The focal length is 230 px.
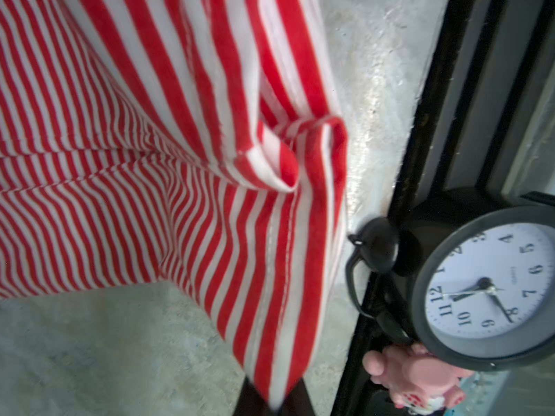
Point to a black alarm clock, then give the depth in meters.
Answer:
[488,288], 0.149 meters

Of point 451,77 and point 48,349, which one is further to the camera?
point 48,349

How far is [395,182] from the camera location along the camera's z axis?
0.544 feet

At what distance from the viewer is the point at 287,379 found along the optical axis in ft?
0.22

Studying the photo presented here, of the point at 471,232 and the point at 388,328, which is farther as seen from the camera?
the point at 388,328

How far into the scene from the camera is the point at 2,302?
0.18 metres

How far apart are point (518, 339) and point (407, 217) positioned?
0.10 m

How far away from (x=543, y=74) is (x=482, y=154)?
0.05 metres

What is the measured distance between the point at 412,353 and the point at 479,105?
0.16 meters

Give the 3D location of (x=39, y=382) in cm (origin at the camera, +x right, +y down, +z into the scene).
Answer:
(-22.2, 15.2, 20.7)

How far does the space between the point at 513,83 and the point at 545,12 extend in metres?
0.04

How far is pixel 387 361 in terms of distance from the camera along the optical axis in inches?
7.05

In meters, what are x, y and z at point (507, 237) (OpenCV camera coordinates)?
(0.135, 0.016, 0.142)

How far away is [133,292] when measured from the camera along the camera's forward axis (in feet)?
0.60

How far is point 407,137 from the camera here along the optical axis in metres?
0.16

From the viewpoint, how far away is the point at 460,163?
0.16 metres

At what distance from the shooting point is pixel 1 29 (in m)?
0.13

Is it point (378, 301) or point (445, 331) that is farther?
point (378, 301)
